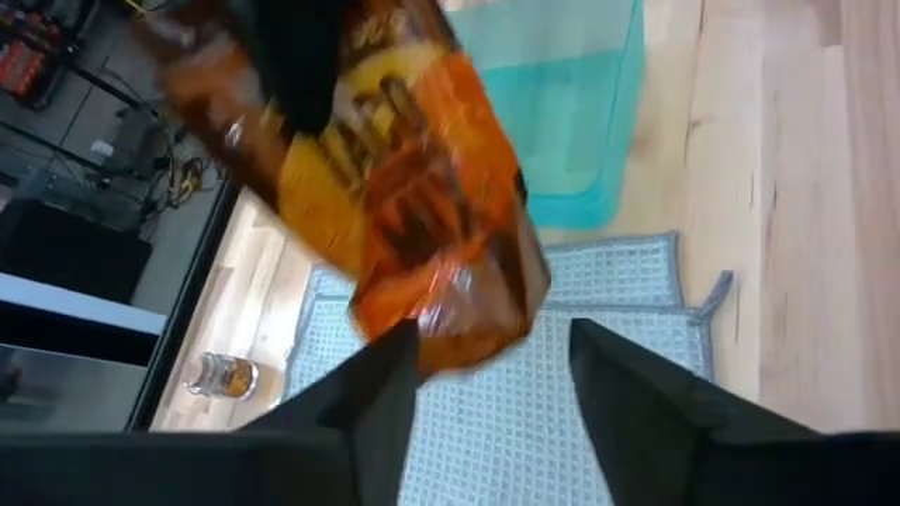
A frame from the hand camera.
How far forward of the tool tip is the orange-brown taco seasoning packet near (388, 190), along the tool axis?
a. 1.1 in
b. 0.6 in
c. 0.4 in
a
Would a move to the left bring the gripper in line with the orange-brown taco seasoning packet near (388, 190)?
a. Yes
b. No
a
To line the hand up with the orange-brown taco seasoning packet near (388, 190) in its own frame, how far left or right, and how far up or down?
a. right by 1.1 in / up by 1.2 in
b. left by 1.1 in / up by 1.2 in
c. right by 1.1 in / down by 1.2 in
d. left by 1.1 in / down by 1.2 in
b
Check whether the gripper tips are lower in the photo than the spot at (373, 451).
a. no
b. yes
a
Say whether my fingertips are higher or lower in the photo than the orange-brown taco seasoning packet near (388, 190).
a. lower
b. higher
a
